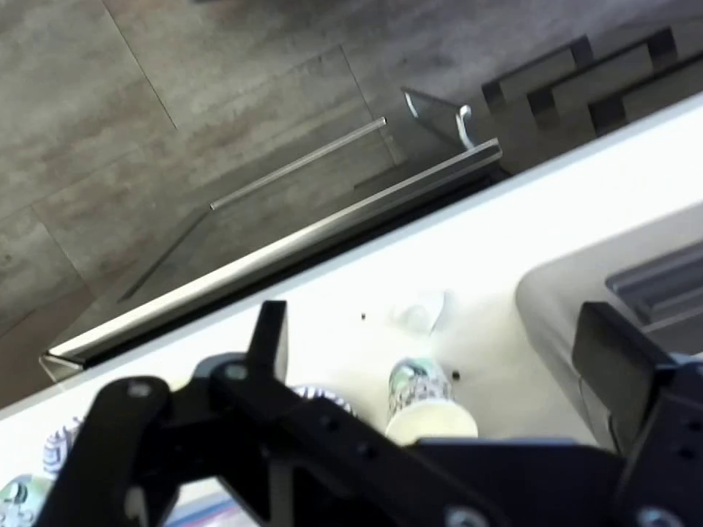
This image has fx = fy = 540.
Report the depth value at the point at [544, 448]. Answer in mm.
roughly 97 mm

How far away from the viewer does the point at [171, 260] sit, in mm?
roughly 826 mm

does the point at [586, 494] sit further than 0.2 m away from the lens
no

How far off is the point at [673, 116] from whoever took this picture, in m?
roughly 0.519 m

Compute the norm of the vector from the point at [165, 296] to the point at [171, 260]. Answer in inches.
roughly 8.7 in

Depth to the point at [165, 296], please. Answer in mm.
roughly 618 mm

